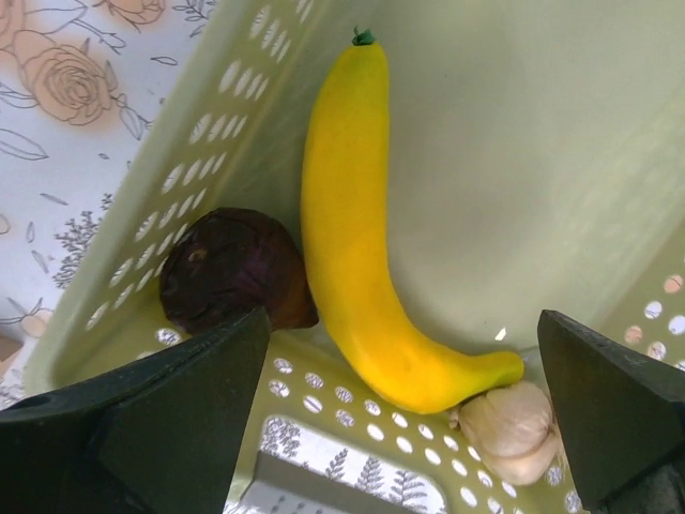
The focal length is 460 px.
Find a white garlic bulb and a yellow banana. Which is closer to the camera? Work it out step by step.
White garlic bulb: at (510, 423), depth: about 19.8 cm
Yellow banana: at (353, 214), depth: about 16.3 cm
Compare the depths: 16.3 < 19.8
Answer: yellow banana
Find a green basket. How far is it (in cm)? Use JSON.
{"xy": [552, 160], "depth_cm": 20.5}
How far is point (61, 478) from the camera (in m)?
0.061
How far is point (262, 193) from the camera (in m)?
0.186
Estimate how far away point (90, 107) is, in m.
0.169
